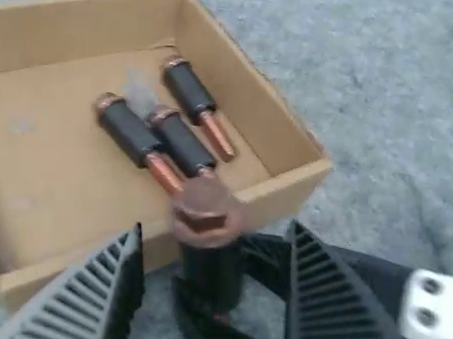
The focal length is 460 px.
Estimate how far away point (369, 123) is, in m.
0.29
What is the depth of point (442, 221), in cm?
25.1
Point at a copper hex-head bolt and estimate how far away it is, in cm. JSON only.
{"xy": [180, 79], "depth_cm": 26.4}
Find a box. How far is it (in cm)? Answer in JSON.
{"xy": [18, 70], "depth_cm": 26.5}
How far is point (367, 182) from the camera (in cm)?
26.0
